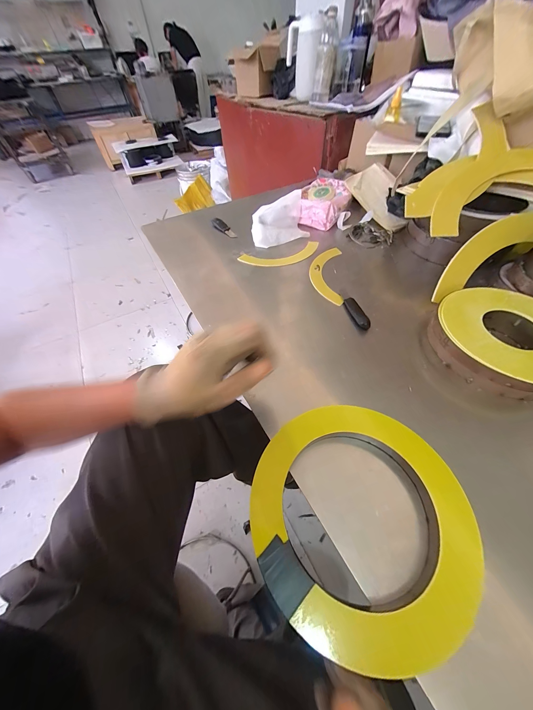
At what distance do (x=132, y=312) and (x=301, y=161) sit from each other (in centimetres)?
133.7

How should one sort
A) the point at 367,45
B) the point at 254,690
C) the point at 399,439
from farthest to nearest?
the point at 367,45, the point at 254,690, the point at 399,439

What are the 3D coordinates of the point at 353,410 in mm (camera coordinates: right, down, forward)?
(108, 69, 297)

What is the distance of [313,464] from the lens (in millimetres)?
295

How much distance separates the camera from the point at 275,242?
0.591 m

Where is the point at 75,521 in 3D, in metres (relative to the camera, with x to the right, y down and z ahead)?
(-0.253, 0.220, 0.317)

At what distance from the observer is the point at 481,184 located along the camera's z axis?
466mm

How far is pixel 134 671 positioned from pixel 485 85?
1.109 metres

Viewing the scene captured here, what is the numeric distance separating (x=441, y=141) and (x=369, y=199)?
0.200 meters

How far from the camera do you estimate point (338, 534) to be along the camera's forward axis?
0.247 m

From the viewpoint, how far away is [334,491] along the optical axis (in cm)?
27.5

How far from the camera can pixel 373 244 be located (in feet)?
1.939

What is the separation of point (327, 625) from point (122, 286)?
2024mm

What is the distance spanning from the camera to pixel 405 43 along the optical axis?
0.835 metres

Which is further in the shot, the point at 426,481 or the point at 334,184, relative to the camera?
the point at 334,184

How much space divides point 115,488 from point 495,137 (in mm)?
950

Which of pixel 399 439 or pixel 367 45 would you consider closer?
pixel 399 439

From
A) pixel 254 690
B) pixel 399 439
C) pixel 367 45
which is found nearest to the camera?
pixel 399 439

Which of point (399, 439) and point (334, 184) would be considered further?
point (334, 184)

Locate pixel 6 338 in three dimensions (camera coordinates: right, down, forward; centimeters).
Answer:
(-166.8, -10.8, 153.3)

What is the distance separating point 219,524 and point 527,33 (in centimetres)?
143.0

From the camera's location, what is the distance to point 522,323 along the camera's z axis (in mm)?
373

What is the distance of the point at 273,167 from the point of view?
1411 mm
